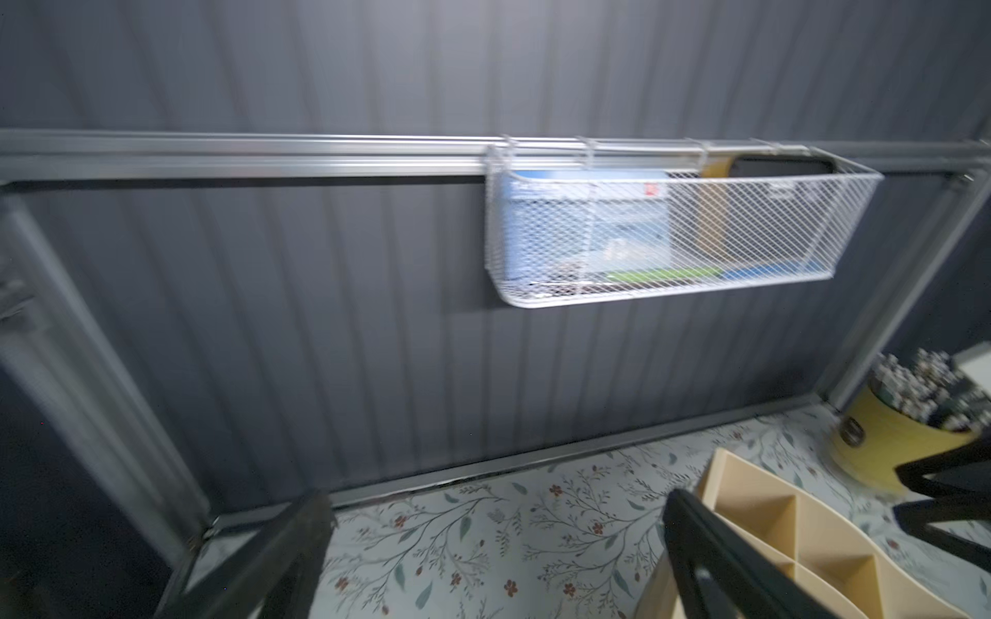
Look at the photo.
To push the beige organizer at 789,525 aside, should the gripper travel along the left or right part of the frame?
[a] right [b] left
[a]
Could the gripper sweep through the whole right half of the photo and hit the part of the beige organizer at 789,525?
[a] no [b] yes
[b]
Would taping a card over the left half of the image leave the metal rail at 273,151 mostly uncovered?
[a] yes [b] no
[b]
